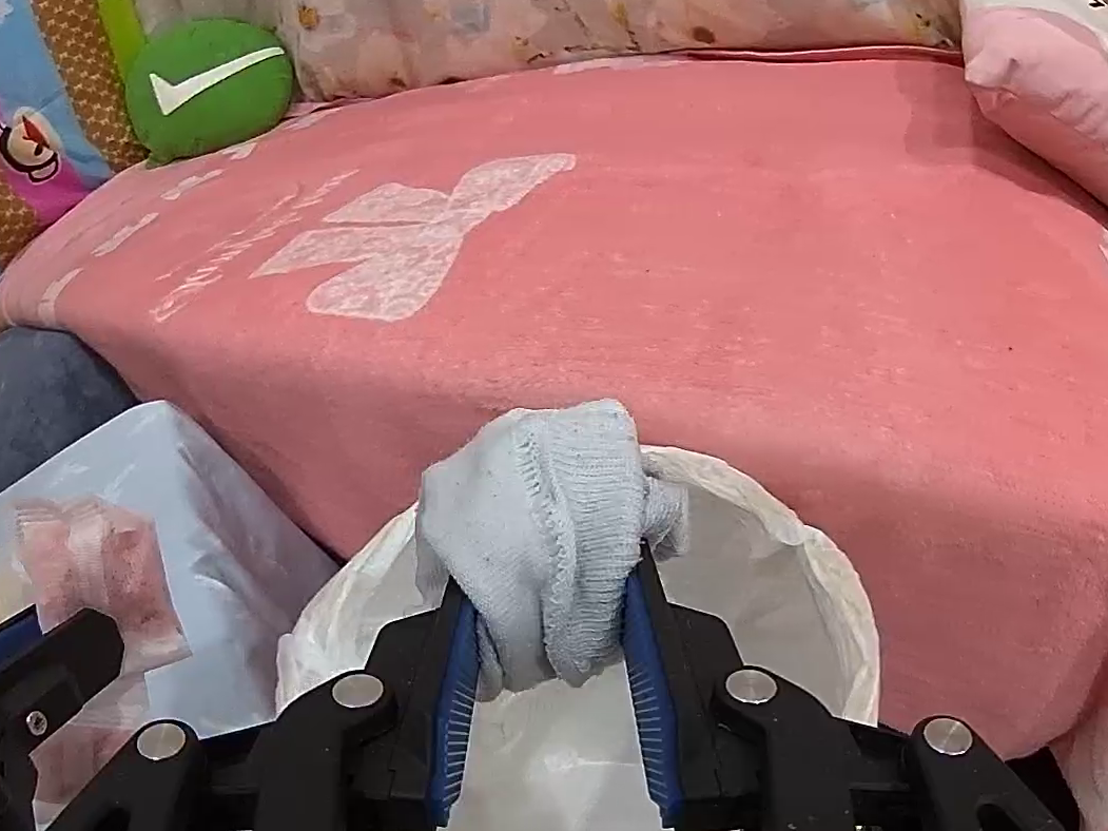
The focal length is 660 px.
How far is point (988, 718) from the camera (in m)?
0.288
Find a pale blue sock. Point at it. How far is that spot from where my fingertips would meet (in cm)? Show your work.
Where the fingertips would meet: pixel (559, 589), depth ≈ 12.9 cm
Pale blue sock: pixel (549, 533), depth ≈ 10.6 cm
Forward = object depth - fingertip depth = 10.6 - 12.9 = -2.3 cm
Right of the fingertips ≈ -0.2 cm
Down from the fingertips ≈ -1.6 cm
Distance = sqrt(forward^2 + right^2 + down^2) = sqrt((-2.3)^2 + (-0.2)^2 + (-1.6)^2) = 2.8 cm
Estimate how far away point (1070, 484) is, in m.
0.223
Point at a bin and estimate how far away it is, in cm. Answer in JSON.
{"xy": [804, 597], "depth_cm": 26.1}
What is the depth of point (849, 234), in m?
0.385
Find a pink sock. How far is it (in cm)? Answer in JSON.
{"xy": [100, 569], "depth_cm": 11.8}
